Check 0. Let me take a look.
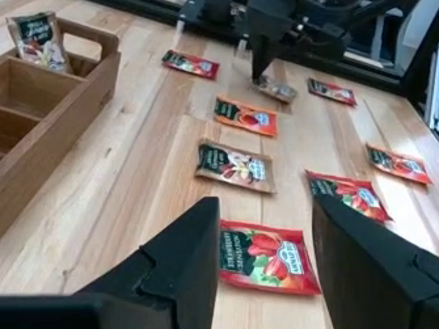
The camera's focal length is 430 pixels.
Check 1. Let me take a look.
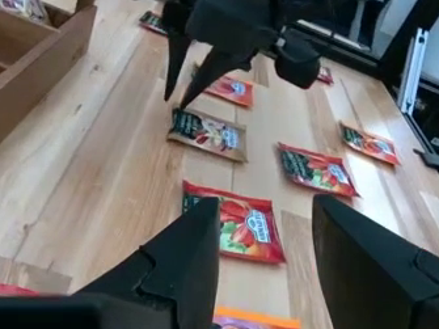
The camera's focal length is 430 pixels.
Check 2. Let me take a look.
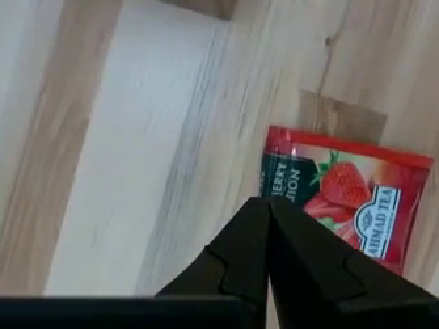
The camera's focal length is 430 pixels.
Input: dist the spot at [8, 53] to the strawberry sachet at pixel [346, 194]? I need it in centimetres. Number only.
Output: 17.2
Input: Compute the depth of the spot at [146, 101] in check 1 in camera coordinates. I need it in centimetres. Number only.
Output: 40.1
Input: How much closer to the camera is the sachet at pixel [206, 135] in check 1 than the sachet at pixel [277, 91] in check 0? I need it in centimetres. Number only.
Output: 19.5
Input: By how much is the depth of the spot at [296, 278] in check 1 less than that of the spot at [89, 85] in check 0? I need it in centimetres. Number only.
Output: 6.1
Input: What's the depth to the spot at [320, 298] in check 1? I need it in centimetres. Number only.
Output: 29.2
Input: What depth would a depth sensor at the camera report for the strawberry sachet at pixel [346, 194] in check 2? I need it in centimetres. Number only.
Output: 19.0
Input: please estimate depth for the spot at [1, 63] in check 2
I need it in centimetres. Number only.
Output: 20.3
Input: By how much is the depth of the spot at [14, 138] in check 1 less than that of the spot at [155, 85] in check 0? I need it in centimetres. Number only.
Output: 20.0
